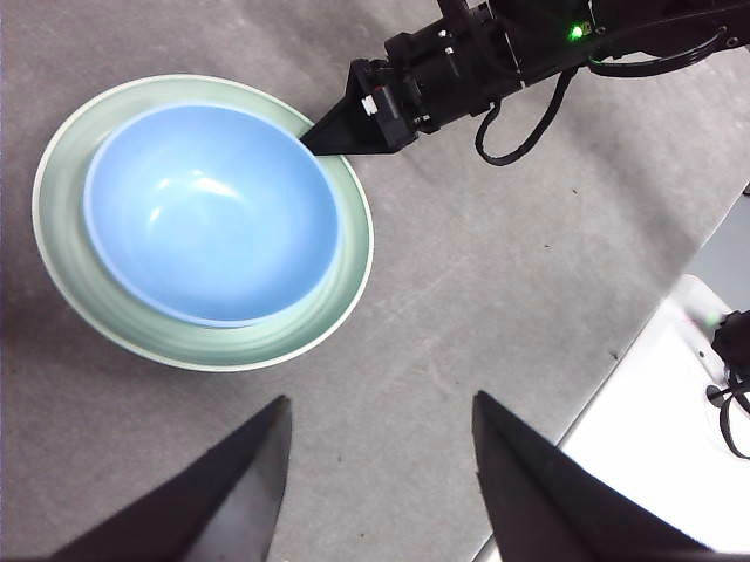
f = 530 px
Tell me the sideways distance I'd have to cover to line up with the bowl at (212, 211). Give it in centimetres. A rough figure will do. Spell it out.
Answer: Left eleven centimetres
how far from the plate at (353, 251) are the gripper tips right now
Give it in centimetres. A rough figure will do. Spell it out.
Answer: Twenty-five centimetres
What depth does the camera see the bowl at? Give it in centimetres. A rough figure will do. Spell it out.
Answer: Thirty-five centimetres
